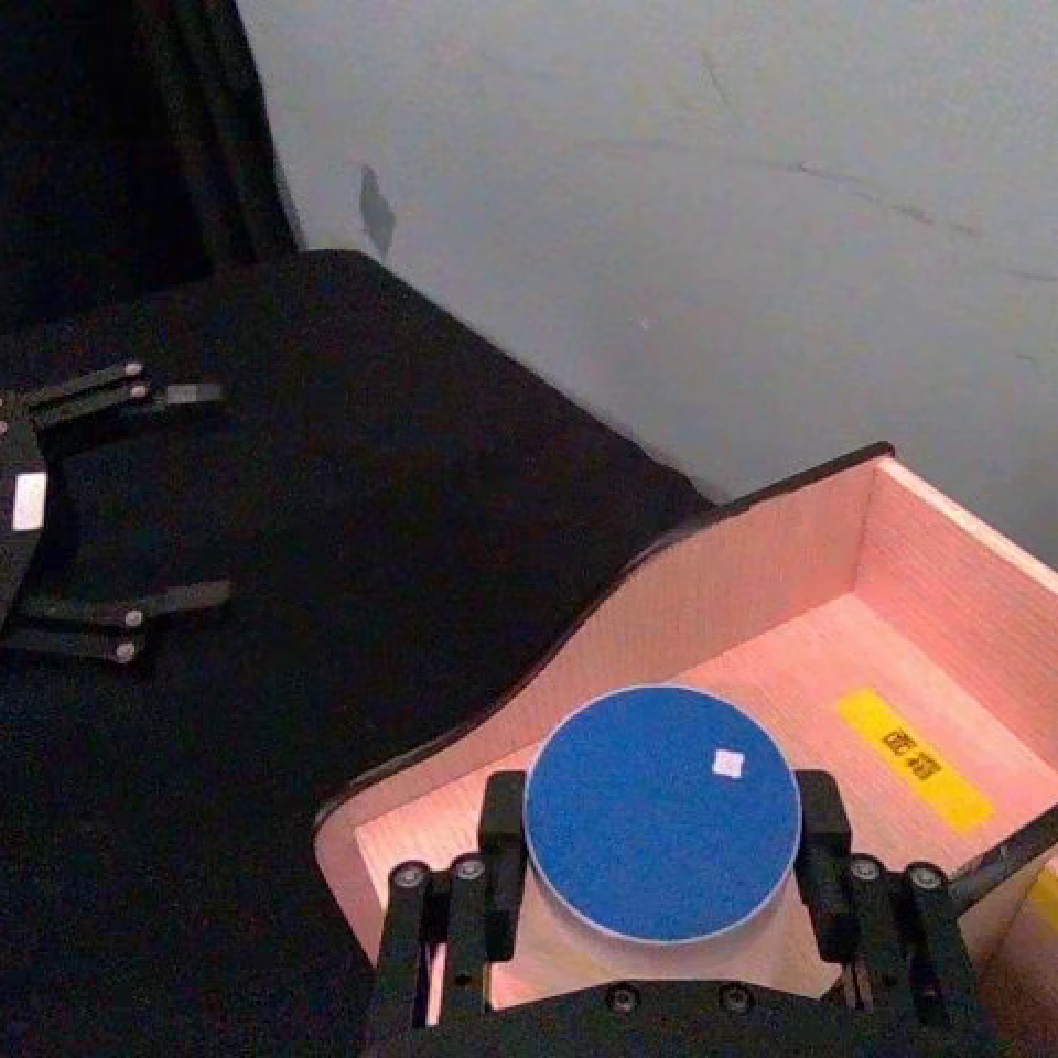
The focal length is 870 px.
As far as I can tell, the yellow label is nine inches from the camera.
The direct distance between the yellow label near (x=913, y=757) and the round blue lid near (x=664, y=814) works out to five inches.
The round blue lid is roughly two inches across.
